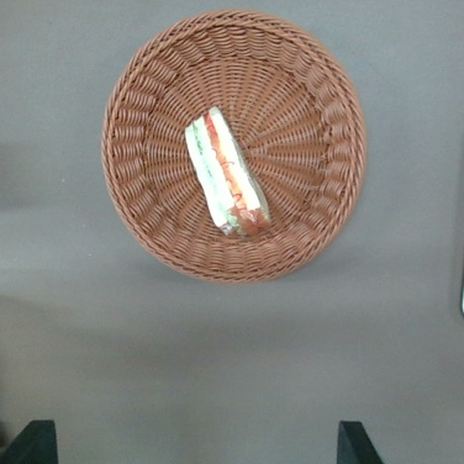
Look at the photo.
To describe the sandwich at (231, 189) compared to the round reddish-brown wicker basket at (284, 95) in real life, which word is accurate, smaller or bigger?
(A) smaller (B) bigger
A
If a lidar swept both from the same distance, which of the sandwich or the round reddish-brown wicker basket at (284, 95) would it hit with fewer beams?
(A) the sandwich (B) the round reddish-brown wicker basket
A
